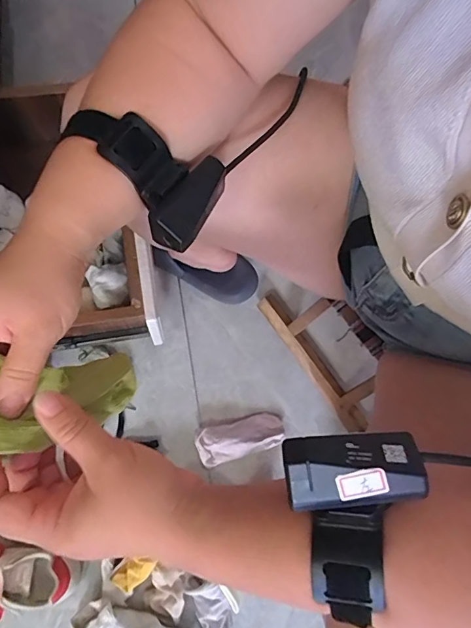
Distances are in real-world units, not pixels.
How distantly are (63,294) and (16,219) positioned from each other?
1.628 ft

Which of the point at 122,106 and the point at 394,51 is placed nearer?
the point at 394,51

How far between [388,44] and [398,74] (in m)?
0.016

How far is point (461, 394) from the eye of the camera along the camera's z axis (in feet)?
1.165

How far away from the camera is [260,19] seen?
27.6cm

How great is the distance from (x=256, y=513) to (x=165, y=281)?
63.2 centimetres

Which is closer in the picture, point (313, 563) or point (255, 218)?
point (313, 563)

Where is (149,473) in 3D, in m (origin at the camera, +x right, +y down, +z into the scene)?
(-0.049, 0.090, 0.250)

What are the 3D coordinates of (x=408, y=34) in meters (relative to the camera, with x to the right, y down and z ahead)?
(0.084, -0.135, 0.214)

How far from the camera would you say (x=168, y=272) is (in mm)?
834

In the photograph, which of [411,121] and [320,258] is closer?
[411,121]

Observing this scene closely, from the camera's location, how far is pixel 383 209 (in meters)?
0.285

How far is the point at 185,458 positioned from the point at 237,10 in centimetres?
66.9

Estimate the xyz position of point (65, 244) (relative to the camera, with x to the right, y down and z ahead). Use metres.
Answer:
(-0.108, -0.044, 0.281)

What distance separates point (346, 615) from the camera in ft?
0.759

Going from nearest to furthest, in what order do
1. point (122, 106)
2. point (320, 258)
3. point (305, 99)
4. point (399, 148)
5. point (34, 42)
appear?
point (399, 148) → point (122, 106) → point (305, 99) → point (320, 258) → point (34, 42)

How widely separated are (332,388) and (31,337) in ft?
1.993

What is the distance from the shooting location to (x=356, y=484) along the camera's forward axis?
21.9cm

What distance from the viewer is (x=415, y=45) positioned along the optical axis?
0.699 feet

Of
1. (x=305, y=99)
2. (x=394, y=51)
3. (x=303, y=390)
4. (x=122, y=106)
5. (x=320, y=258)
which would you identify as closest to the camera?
(x=394, y=51)

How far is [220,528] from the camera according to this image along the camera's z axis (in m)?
0.242

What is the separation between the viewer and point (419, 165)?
24.2 centimetres

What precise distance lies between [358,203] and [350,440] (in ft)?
0.804
